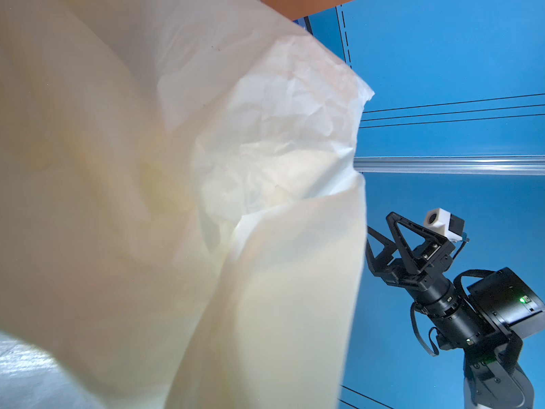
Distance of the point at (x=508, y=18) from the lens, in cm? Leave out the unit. 43.2
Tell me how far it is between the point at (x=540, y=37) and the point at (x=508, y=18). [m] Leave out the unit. 0.081
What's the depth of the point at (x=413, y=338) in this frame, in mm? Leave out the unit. 714
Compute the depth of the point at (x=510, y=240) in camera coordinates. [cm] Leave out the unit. 69.2
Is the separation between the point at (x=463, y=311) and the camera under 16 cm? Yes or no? No.
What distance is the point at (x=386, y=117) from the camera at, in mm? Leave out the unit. 730
